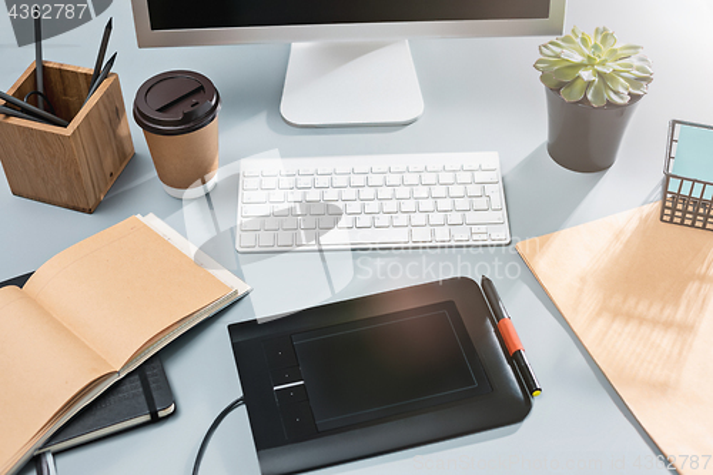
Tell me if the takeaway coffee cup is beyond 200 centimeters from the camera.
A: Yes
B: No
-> B
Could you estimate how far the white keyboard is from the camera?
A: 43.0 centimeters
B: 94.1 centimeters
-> B
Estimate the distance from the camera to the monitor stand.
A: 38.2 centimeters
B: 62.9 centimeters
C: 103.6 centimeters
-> C
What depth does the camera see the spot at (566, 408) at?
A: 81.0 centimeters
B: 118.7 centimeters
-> A
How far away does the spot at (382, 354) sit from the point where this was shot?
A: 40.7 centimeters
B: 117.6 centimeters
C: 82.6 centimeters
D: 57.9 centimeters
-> C
